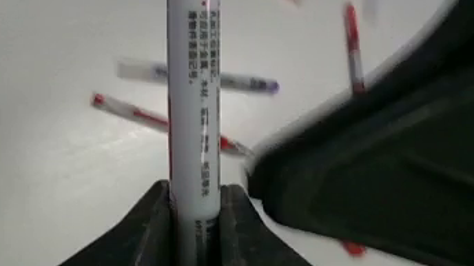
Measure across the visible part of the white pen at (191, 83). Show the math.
Physical size ~ 1.1 cm
Opposite edges: (168, 84), (219, 83)
Size in pixels = sqrt((219 - 168)**2 + (84 - 83)**2) = 51 px
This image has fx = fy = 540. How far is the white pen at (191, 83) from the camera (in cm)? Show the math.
Distance from the camera = focal length * physical size / size in pixels = 540 * 1.1 / 51 = 11.6 cm
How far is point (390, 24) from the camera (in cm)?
57.3
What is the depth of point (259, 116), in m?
0.477
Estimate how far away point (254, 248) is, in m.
0.096
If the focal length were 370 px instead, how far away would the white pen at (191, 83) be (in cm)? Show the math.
Distance from the camera = focal length * physical size / size in pixels = 370 * 1.1 / 51 = 8.0 cm
